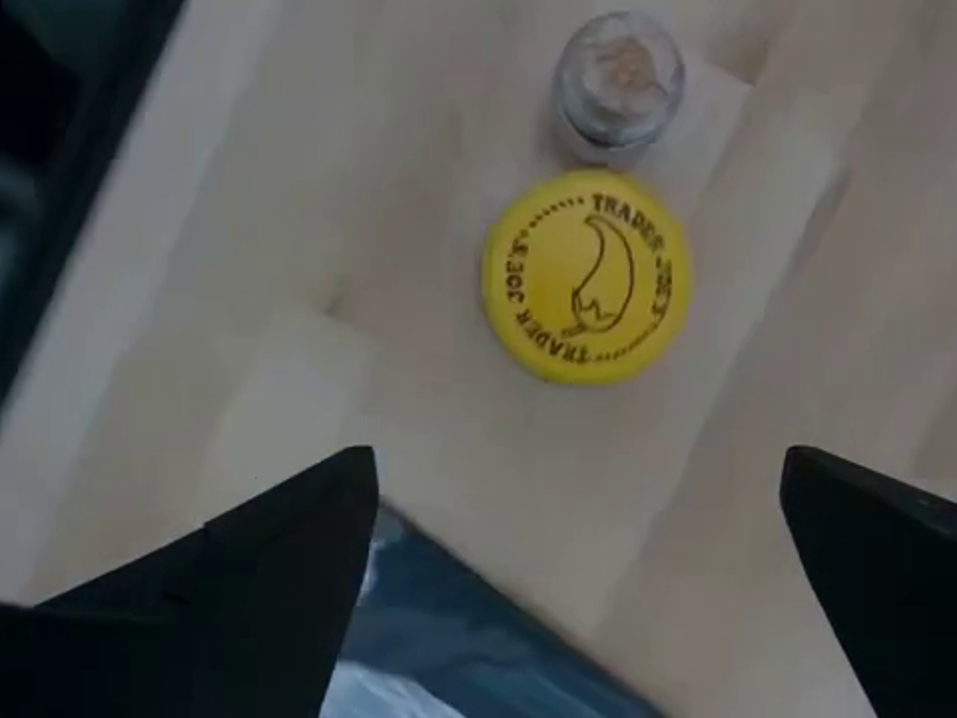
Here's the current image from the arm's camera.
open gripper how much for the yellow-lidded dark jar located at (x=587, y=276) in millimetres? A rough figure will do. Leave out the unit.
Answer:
48
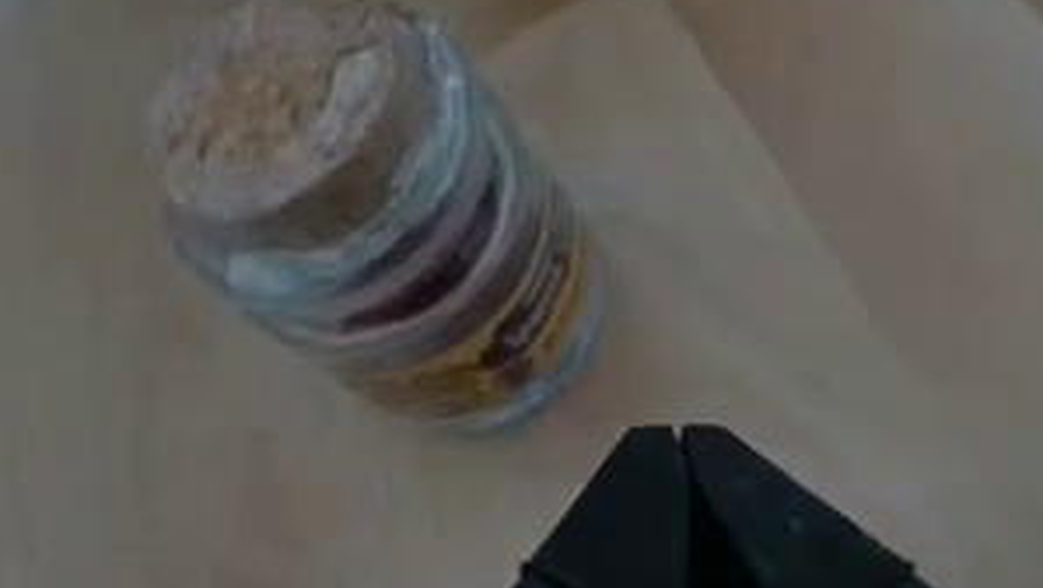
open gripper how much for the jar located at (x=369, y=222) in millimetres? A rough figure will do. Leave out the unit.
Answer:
37
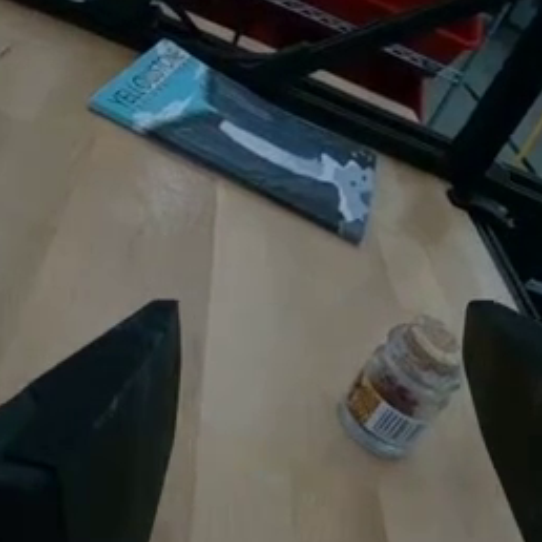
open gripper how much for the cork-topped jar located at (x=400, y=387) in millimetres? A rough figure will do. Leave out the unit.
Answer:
40
